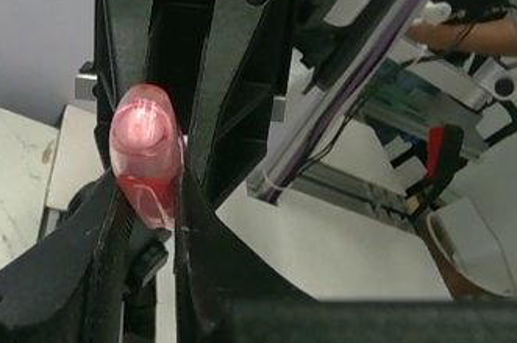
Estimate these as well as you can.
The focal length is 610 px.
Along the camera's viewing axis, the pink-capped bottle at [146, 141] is 11.8 centimetres out.
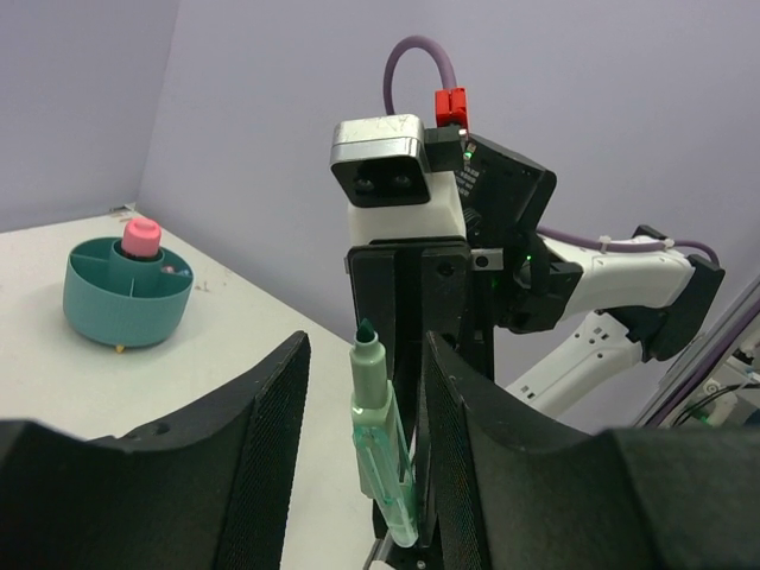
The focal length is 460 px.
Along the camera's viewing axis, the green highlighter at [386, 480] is 16.2 centimetres out.
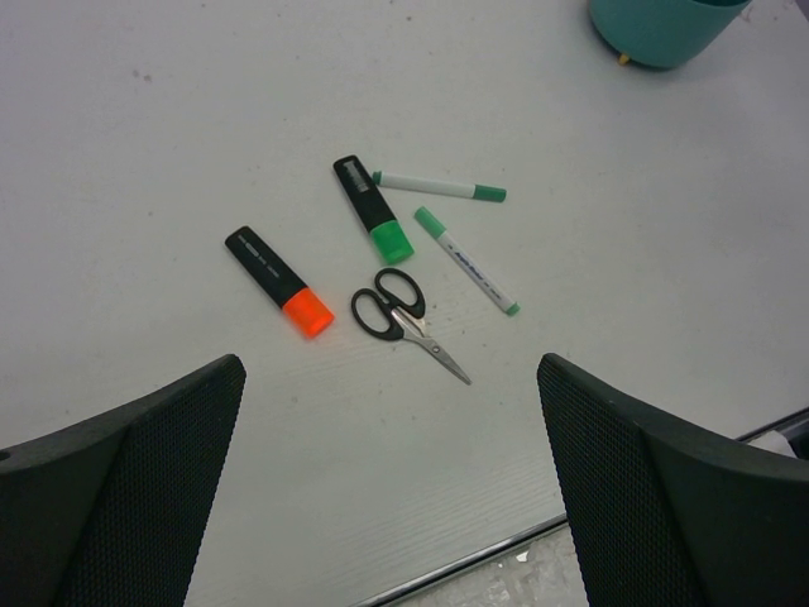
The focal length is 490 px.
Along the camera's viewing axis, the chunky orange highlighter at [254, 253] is 38.3 centimetres out.
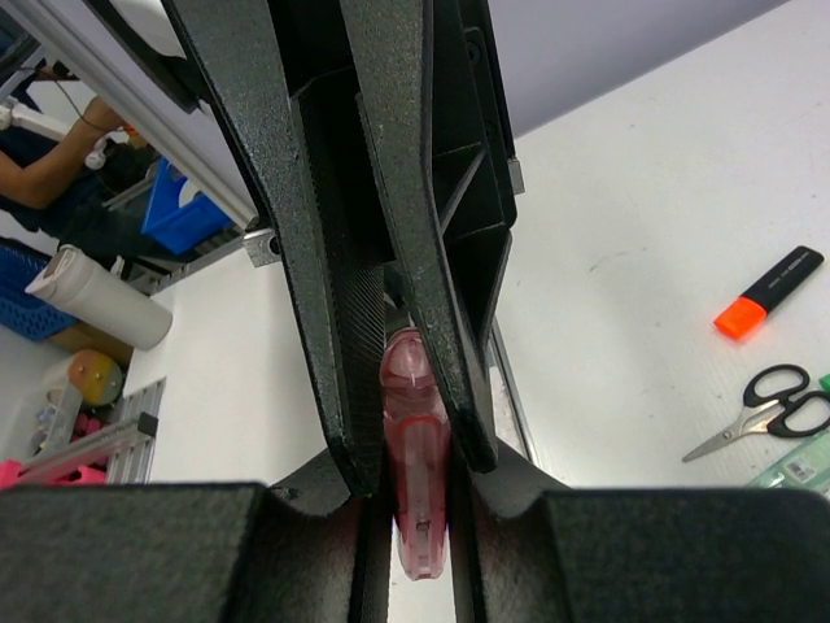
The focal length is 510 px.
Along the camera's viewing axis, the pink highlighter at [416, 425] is 8.8 centimetres out.
